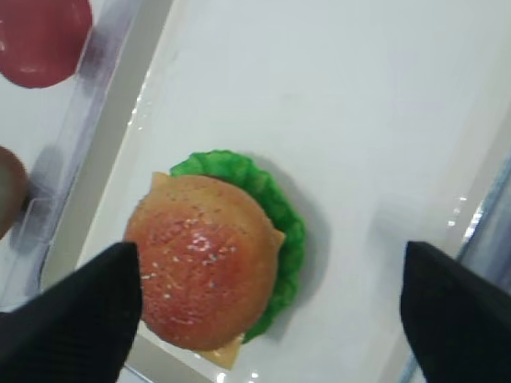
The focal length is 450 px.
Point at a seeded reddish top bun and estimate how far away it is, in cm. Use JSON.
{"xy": [209, 243], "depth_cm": 22.5}
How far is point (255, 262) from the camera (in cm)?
23.2
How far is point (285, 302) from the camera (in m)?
0.27
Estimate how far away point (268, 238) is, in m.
0.24
